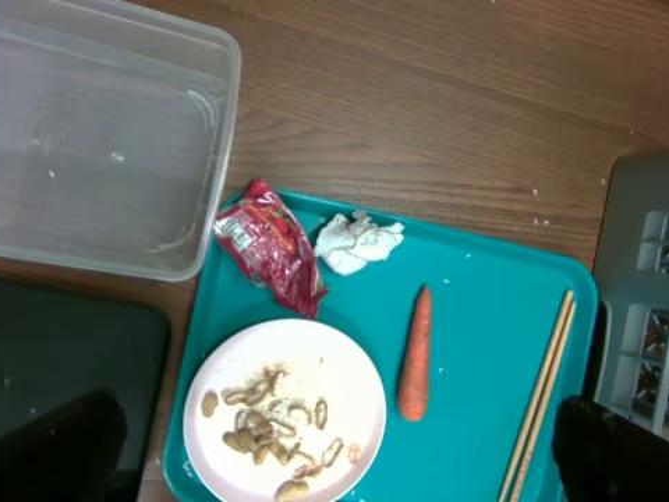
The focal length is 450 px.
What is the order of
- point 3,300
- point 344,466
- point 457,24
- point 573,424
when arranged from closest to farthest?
point 573,424 → point 3,300 → point 344,466 → point 457,24

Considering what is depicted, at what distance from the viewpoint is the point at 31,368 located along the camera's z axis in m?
0.391

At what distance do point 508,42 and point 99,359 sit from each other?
51.4 cm

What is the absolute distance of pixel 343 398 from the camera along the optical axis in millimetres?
437

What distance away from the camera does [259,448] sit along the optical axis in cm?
41.9

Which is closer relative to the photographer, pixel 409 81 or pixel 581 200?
pixel 409 81

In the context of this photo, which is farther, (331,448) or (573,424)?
(331,448)

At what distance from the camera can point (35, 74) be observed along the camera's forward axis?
15.48 inches

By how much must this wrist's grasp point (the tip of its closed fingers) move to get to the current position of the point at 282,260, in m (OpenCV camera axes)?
(-0.048, -0.026, 0.320)

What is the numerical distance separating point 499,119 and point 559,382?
295 mm

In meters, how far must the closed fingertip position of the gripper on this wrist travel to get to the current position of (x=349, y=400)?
0.361

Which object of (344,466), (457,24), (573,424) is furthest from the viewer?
(457,24)

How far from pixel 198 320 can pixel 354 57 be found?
29.6 centimetres

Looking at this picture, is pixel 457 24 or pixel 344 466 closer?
pixel 344 466

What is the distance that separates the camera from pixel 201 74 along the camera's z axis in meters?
0.414

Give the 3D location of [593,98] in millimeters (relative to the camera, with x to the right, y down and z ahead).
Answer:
(291, -172, 503)

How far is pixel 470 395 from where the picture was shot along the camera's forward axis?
1.549 feet

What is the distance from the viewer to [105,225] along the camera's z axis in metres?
0.405

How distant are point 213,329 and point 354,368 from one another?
0.453 ft

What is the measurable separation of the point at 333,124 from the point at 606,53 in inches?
13.00

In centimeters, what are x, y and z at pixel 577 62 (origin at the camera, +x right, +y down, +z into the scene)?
(27.1, -21.1, 49.9)

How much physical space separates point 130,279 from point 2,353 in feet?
0.393

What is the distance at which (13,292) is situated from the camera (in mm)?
388

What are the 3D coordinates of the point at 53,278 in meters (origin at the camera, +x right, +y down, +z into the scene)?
(-0.247, 0.024, 0.399)

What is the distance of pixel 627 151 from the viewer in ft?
1.679

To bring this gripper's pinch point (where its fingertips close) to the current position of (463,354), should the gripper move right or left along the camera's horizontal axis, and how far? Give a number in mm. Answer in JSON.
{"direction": "right", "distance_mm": 134}

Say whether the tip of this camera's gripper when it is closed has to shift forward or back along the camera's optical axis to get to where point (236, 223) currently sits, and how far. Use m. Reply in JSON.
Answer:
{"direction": "forward", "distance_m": 0.308}
